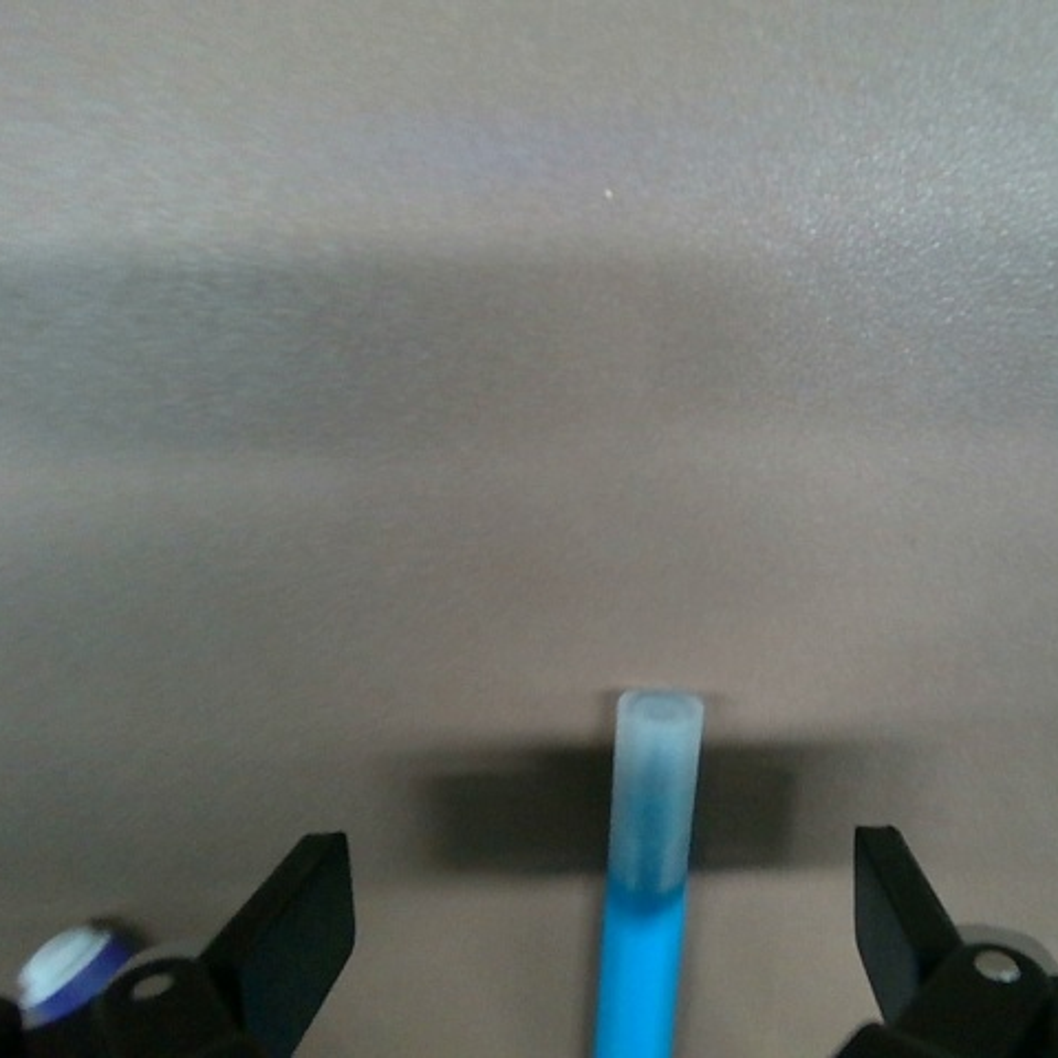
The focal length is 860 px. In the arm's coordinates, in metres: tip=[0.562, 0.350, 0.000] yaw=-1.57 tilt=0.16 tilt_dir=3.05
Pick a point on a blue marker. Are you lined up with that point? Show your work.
Blue marker: pixel (657, 721)
Going straight down, the gripper lands at: (603, 842)
Error right in the picture ≈ 0.011 m
Error up in the picture ≈ 0.027 m
Picture right, in the arm's axes = (cos(yaw), sin(yaw)) = (cos(-1.57), sin(-1.57)) = (0.001, -1.000)
Picture up, in the arm's axes = (-sin(yaw), cos(yaw)) = (1.000, 0.001)
Move = error right · picture right + error up · picture up = 0.011 · (0.001, -1.000) + 0.027 · (1.000, 0.001) = (0.027, -0.011) m
New position = tip + move = (0.562, 0.350) + (0.027, -0.011) = (0.589, 0.339) m
Distance to move = √(0.027² + (-0.011)²) = 0.029 m
Lined up (within 0.02 m)? 0.029 ≥ 0.02, so no
